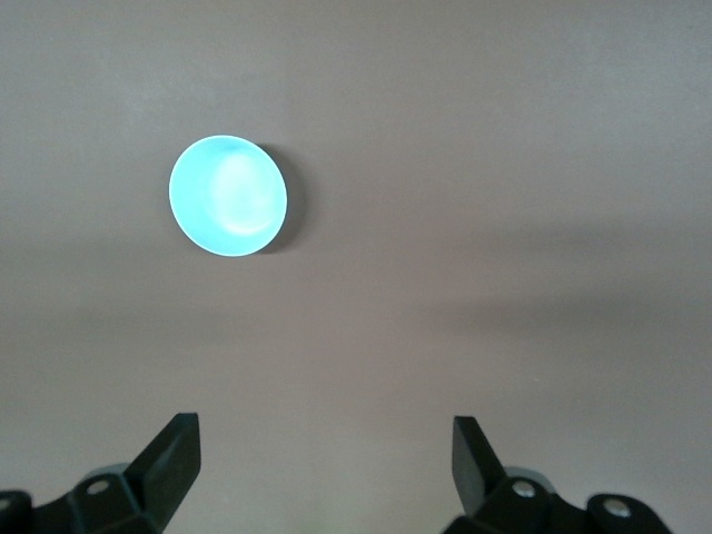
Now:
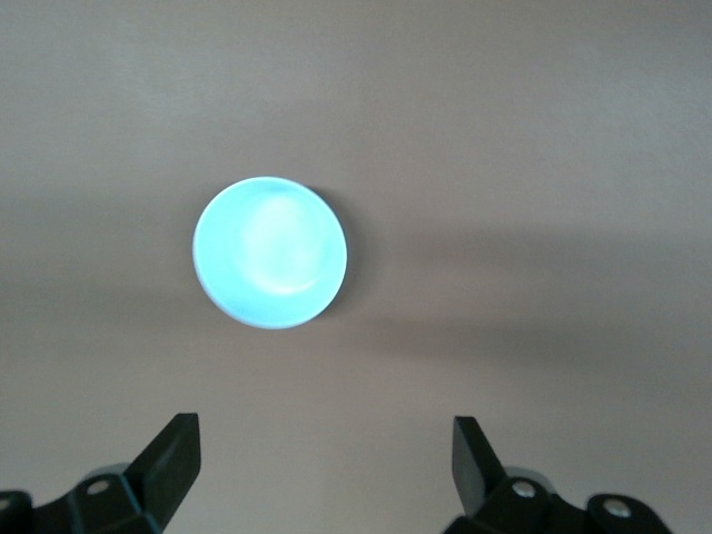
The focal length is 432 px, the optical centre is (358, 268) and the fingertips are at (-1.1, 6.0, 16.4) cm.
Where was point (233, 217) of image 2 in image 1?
[199, 172]
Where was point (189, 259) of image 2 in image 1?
[166, 209]
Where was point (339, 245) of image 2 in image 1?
[282, 188]
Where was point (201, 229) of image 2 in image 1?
[173, 182]
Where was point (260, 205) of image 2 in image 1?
[221, 163]
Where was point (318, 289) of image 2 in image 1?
[271, 227]
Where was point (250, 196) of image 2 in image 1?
[212, 155]
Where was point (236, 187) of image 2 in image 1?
[198, 145]
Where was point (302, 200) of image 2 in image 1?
[252, 155]
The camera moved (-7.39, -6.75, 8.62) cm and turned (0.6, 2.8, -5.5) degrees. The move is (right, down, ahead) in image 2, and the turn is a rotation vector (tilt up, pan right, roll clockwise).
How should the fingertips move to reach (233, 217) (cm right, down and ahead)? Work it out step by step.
Match in image 1: (199, 172)
Lens distortion: small
Corrected for the turn = (199, 172) rotated by (-0.6, -2.8, 5.5) degrees = (185, 159)
Shift in y = 159 - 217 = -58 px
Pixels from centre = 159 - 268 = -109 px
Depth = (focal length · move down - pixels from centre · move ahead) / shift = (432 · (-6.75) - (-109) · 8.62) / (-58) = (-2916 - (-939.58)) / (-58) = -1976.42 / (-58) = 34.1 cm
Right of the camera ≈ -10.0 cm
Down from the camera ≈ -4.1 cm
From the fingertips = (right, down, depth) - fingertips = (-10.0, -4.1, 34.1) - (-1.1, 6.0, 16.4) = (-8.9, -10.1, 17.7) cm
Is that point where the fingertips would close? no
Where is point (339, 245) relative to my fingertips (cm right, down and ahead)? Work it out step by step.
Match in image 1: (282, 188)
Lens distortion: small
Corrected for the turn = (282, 188) rotated by (-0.6, -2.8, 5.5) degrees = (268, 184)
Shift in x = 268 - 339 = -71 px
Pixels from centre = 268 - 358 = -90 px
Depth = (focal length · move right - pixels from centre · move ahead) / shift = (432 · (-7.39) - (-90) · 8.62) / (-71) = (-3192.48 - (-775.8)) / (-71) = -2416.68 / (-71) = 34.0 cm
Right of the camera = (x - centre x) · depth / focal length = (339 - 358) · 34.0 / 432 = -1.5 cm
Down from the camera = (y - centre y) · depth / focal length = (245 - 268) · 34.0 / 432 = -1.8 cm
From the fingertips = (right, down, depth) - fingertips = (-1.5, -1.8, 34.0) - (-1.1, 6.0, 16.4) = (-0.4, -7.8, 17.6) cm
Is that point where the fingertips would close? no
